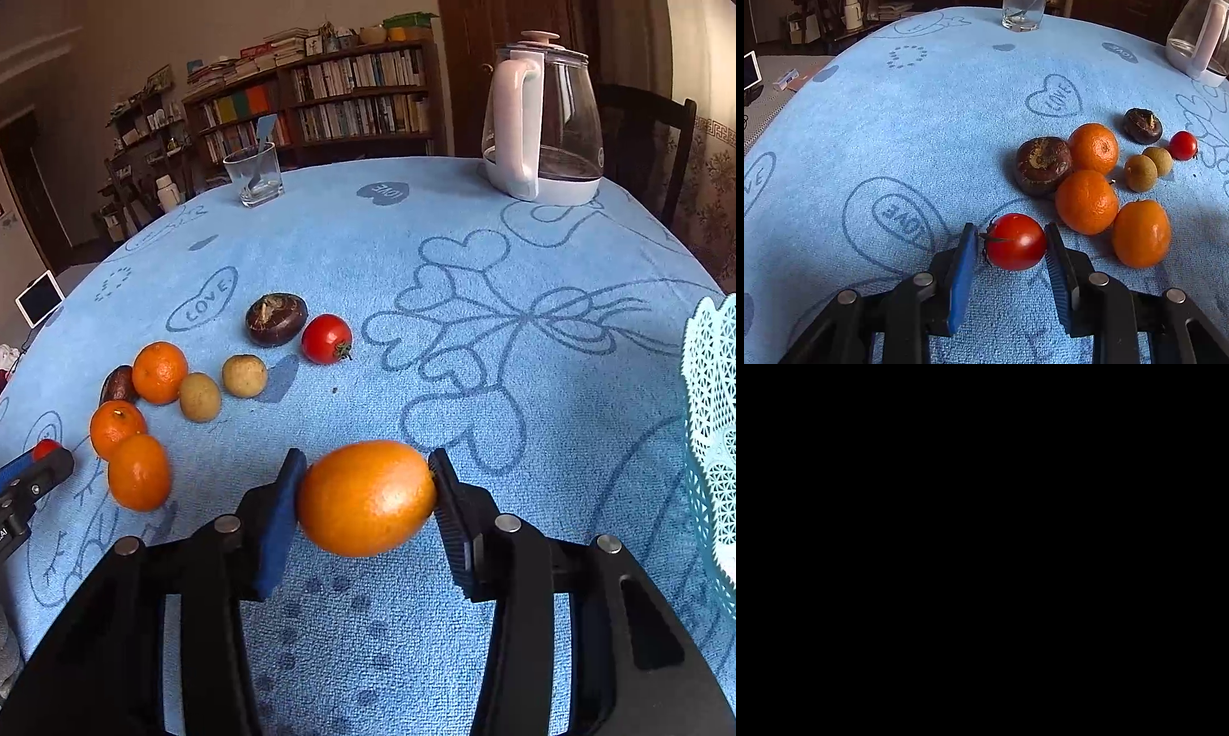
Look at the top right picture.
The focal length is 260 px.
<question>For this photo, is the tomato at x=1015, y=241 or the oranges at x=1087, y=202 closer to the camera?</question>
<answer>the tomato</answer>
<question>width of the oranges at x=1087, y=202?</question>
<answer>roughly 1.4 inches</answer>
